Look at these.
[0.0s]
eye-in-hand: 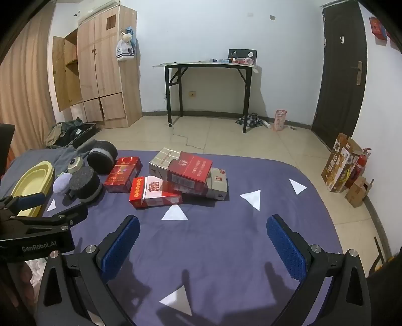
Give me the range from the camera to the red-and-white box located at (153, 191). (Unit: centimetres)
28.2
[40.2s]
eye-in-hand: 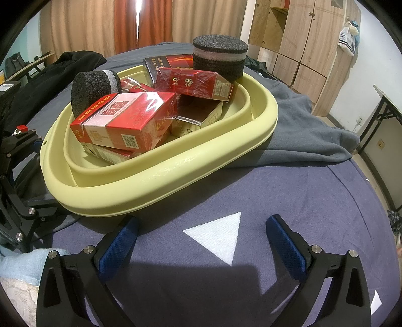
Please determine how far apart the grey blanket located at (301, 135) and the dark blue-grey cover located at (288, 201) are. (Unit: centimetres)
9.6
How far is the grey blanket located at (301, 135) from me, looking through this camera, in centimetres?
16.7
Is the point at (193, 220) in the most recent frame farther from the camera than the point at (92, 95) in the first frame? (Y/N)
N
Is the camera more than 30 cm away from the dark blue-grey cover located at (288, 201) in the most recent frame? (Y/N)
N
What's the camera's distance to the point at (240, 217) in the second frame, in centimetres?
11.9
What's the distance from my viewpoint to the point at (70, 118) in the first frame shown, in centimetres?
161.9
